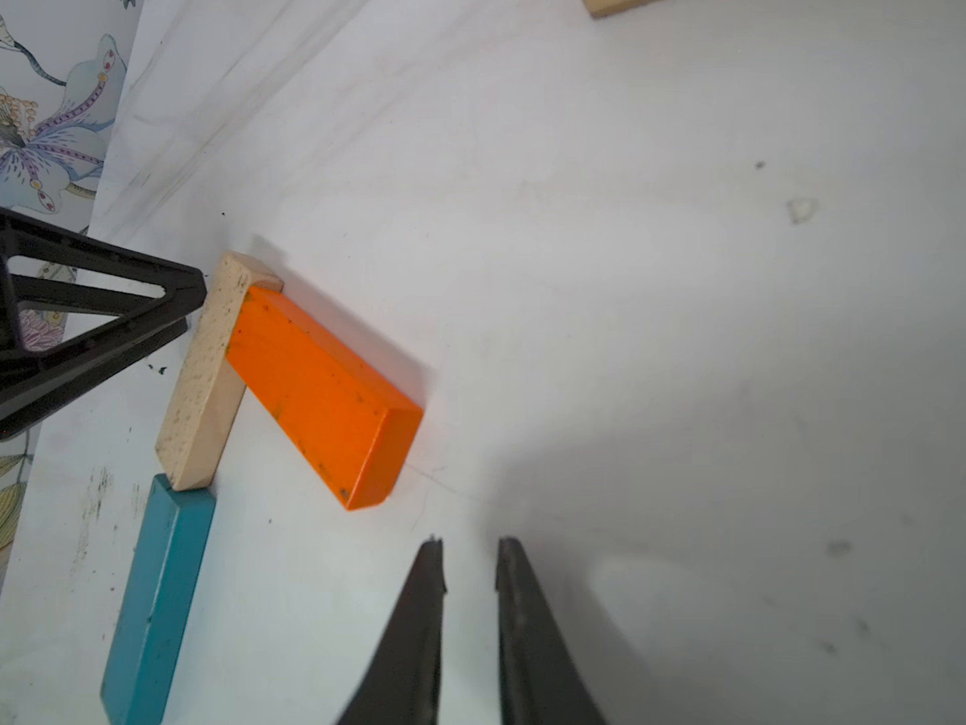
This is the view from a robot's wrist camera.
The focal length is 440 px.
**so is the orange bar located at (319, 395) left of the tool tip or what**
yes

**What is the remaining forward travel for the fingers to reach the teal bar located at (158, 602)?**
41 mm

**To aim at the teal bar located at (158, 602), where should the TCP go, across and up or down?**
left 117 mm / down 77 mm

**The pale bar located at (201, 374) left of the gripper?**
yes

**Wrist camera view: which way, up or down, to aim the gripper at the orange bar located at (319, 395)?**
up

